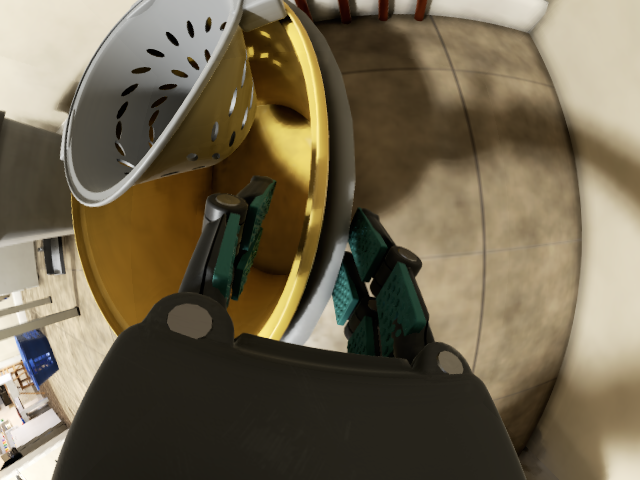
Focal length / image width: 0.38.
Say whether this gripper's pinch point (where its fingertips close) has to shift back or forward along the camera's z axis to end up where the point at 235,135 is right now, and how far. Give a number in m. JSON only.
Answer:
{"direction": "forward", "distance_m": 0.072}

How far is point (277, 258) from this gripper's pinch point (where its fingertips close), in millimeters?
274

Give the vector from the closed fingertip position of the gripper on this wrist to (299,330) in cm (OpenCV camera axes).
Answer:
(-0.4, 5.2, 1.0)

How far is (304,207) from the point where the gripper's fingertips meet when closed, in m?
0.257

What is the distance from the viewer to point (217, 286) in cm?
5.1

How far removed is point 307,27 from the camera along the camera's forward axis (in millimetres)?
125

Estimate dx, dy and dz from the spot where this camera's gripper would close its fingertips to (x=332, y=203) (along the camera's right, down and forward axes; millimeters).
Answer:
(15, -23, 3)

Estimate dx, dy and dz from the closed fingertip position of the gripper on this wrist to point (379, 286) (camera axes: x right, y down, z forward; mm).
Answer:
(34, 17, -30)

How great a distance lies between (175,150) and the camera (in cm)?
12.9

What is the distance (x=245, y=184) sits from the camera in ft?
1.299

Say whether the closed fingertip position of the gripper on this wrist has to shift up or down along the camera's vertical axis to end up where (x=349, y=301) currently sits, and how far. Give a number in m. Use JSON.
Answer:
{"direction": "down", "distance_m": 0.027}

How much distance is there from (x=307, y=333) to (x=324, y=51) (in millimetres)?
182

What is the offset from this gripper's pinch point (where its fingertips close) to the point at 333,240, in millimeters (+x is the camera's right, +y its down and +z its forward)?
(16, -3, 4)

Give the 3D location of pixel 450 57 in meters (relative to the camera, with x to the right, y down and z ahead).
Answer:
(0.243, -0.340, 0.311)

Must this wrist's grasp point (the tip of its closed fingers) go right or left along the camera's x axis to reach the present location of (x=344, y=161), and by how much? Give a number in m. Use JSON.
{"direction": "right", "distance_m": 0.022}

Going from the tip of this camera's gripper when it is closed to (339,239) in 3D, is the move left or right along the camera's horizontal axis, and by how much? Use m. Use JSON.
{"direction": "right", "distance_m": 0.019}

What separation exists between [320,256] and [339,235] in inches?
0.62

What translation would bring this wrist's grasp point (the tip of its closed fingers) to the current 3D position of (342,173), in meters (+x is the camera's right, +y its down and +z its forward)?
(0.021, -0.040, 0.001)

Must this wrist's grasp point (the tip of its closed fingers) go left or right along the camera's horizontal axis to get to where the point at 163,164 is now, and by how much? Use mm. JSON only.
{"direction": "left", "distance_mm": 97}
